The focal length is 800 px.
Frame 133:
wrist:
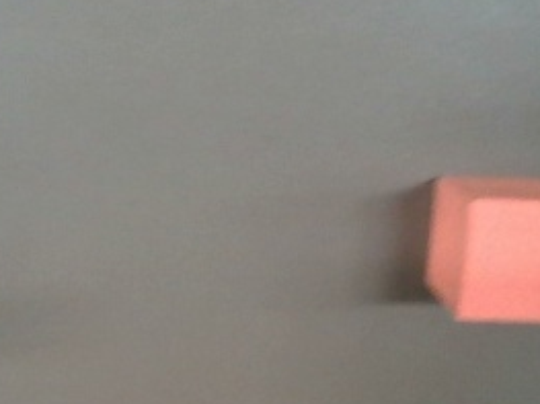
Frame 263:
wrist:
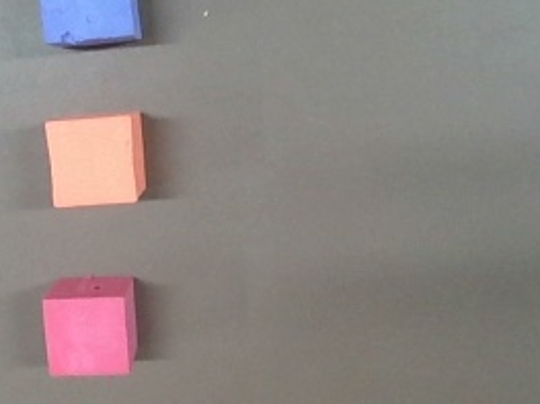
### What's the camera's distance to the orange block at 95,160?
54.2 cm.

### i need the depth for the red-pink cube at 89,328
Close to 56.4 cm.

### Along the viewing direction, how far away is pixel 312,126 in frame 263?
61.1 cm or so.

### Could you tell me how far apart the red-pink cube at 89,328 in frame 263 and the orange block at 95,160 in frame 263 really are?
12.3 cm or so.

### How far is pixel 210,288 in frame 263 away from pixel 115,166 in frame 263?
It comes to 13.6 cm.

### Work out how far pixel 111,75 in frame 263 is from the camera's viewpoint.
Roughly 59.5 cm.

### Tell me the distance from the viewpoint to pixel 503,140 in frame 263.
I'd say 62.2 cm.

